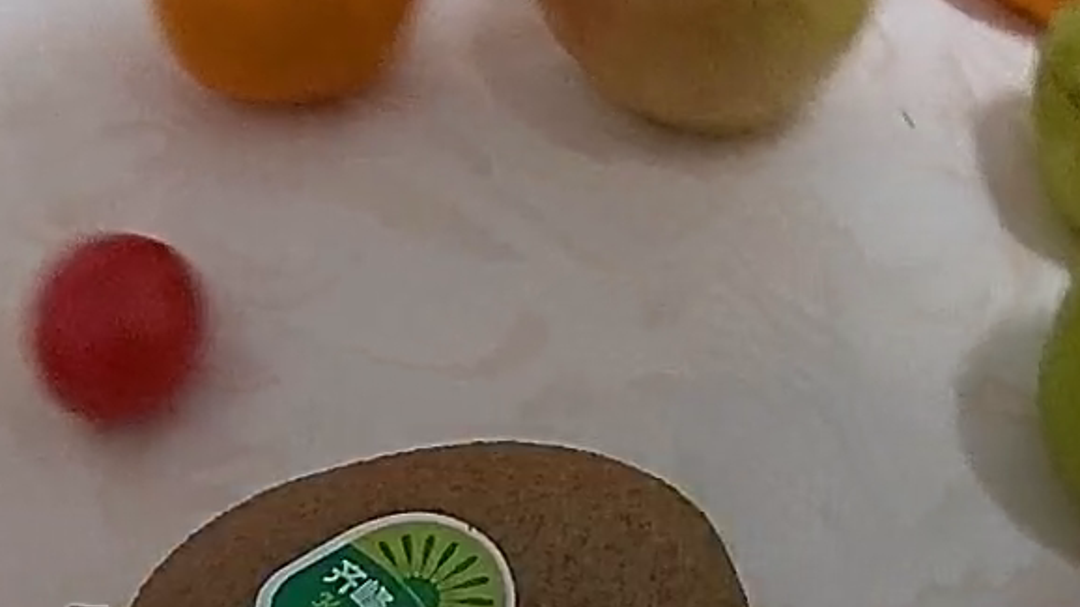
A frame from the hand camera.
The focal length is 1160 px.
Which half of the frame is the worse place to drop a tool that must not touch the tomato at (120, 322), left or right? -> Left.
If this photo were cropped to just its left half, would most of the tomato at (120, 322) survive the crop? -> Yes.
